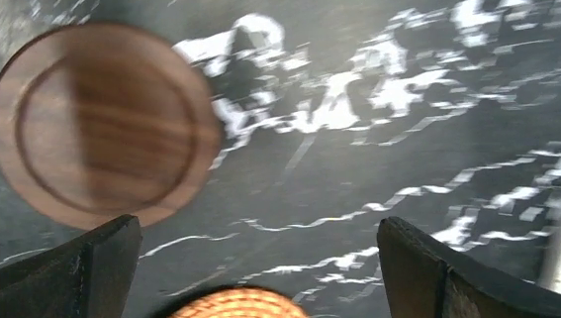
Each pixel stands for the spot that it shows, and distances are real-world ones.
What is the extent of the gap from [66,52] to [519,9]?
8.48 inches

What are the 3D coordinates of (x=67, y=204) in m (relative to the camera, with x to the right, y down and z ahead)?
(-0.091, 0.020, 0.181)

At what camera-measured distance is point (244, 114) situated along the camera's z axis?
0.198 m

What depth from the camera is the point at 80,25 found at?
165 millimetres

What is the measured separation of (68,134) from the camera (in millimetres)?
173

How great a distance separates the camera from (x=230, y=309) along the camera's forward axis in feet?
0.737

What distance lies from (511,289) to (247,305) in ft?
0.552

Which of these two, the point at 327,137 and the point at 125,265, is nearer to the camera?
the point at 125,265

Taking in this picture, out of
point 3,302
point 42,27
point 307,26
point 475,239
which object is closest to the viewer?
point 3,302

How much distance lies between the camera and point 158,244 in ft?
0.680

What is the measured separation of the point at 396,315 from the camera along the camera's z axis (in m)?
0.127

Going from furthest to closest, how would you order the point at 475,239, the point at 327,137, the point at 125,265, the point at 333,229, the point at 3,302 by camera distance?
the point at 475,239 > the point at 333,229 > the point at 327,137 > the point at 125,265 > the point at 3,302

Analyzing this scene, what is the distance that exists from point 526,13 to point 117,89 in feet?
0.675

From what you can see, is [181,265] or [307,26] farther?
[181,265]

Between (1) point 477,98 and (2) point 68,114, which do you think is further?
(1) point 477,98

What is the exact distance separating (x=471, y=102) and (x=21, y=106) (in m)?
0.215

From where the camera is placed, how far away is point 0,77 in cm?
15.9

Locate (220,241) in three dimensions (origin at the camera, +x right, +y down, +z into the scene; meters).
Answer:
(-0.031, 0.042, 0.217)

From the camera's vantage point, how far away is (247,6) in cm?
18.2

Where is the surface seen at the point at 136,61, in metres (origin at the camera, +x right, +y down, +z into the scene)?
(-0.058, -0.038, 0.171)

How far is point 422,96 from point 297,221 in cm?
9.2

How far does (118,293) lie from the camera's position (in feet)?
0.421
